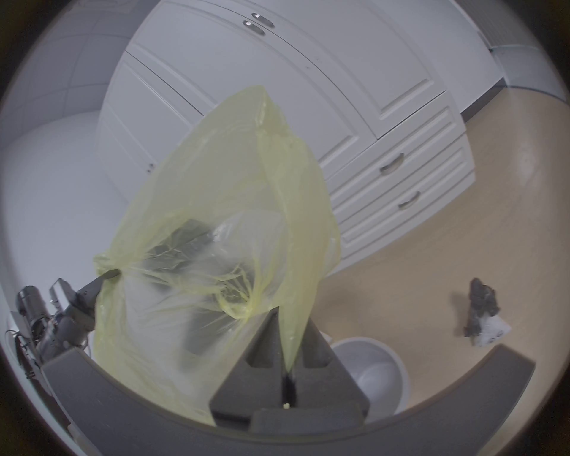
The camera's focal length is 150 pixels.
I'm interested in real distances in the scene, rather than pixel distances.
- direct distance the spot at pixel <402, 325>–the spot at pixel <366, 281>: 25.5 cm
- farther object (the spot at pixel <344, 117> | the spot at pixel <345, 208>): The spot at pixel <345, 208>
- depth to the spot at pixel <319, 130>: 46.2 cm
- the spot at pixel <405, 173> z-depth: 47.1 cm
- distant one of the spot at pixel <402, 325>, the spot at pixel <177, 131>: The spot at pixel <177, 131>
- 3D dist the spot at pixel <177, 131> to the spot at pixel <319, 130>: 58.2 cm
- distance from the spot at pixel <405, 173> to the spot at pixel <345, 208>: 27.5 cm
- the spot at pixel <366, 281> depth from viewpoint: 62.2 cm
